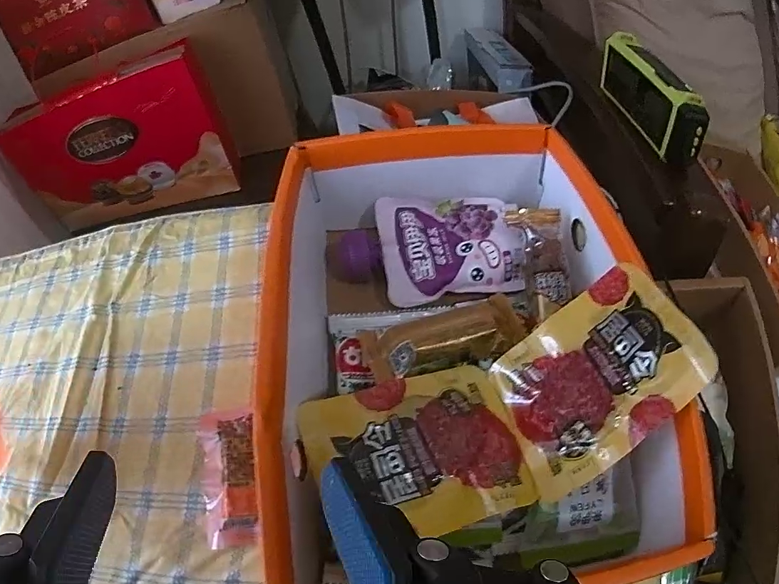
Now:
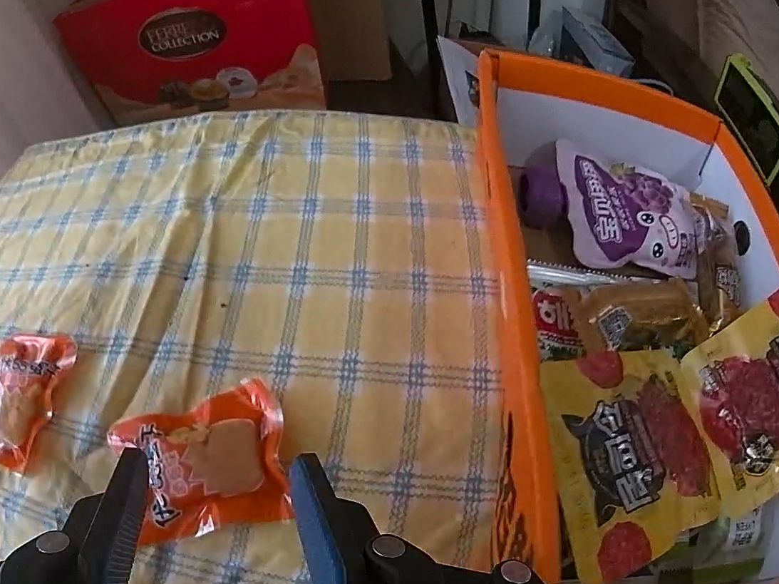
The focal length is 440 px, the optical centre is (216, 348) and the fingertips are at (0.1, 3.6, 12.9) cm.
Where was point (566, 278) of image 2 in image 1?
[370, 323]
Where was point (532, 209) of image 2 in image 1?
[350, 269]
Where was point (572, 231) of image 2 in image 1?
[387, 279]
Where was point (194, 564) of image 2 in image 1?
[107, 571]
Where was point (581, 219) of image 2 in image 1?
[397, 266]
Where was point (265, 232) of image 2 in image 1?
[148, 326]
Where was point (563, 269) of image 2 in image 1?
[374, 315]
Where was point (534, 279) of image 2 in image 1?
[340, 331]
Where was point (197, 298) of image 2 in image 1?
[102, 383]
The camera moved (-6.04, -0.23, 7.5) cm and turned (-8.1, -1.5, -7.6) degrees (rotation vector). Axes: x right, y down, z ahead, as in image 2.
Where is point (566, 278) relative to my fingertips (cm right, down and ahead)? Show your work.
Same point in image 1: (370, 323)
Lens distortion: too large to triangulate
Depth by eye ≈ 15.3 cm
Right of the camera ≈ 16.1 cm
Down from the camera ≈ -3.2 cm
Offset = (right, down, depth) − fingertips = (16.1, -3.2, 15.3) − (0.1, 3.6, 12.9) = (16.0, -6.8, 2.4) cm
Between the fingers? no
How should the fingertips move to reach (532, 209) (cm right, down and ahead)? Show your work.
Same point in image 1: (350, 269)
Lens distortion: too large to triangulate
Depth by eye ≈ 16.9 cm
Right of the camera ≈ 15.7 cm
Down from the camera ≈ -6.9 cm
Offset = (right, down, depth) − fingertips = (15.7, -6.9, 16.9) − (0.1, 3.6, 12.9) = (15.6, -10.5, 4.0) cm
Between the fingers? no
